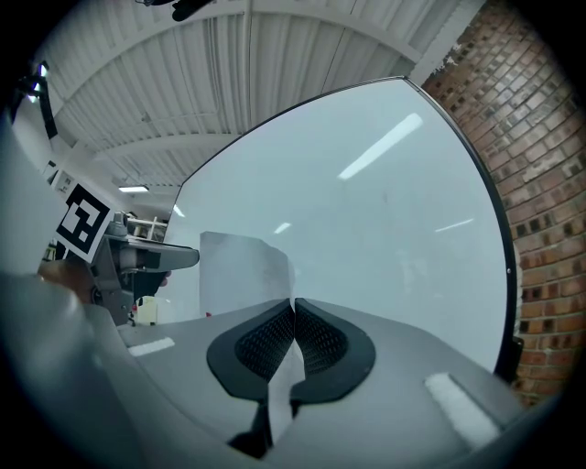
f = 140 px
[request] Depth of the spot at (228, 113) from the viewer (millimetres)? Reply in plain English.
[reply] In this image, the depth of the spot at (228, 113) is roughly 1285 millimetres.
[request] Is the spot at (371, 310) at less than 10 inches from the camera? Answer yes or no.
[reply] yes
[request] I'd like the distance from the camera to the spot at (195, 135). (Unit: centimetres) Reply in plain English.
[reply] From where the picture was taken, the spot at (195, 135) is about 156.0 centimetres away.
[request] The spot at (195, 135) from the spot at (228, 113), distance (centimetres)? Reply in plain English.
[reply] The direct distance between the spot at (195, 135) and the spot at (228, 113) works out to 72.9 centimetres.
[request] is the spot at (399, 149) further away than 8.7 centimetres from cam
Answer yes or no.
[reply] yes
